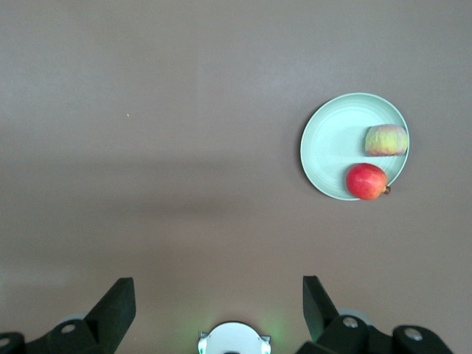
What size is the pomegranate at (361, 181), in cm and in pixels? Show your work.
True size ≈ 7.7 cm
Edges: (346, 181), (386, 181)
Size in pixels = 386 - 346 = 40 px
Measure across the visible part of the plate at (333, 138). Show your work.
True size ≈ 22.9 cm
Edges: (304, 168), (405, 121)
Size in pixels = √((405 - 304)² + (168 - 121)²) = 111 px
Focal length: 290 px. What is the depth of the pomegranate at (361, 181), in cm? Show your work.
Distance = focal length · true size / size in pixels = 290 · 7.7 / 40 = 55.8 cm
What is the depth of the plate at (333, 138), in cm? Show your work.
Distance = focal length · true size / size in pixels = 290 · 22.9 / 111 = 59.8 cm
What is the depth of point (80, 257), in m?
0.71
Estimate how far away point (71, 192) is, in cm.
67.7
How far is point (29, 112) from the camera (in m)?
0.64
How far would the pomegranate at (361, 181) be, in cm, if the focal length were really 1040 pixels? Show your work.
Distance = focal length · true size / size in pixels = 1040 · 7.7 / 40 = 200.2 cm
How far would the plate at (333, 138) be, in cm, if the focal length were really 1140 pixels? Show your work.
Distance = focal length · true size / size in pixels = 1140 · 22.9 / 111 = 235.2 cm
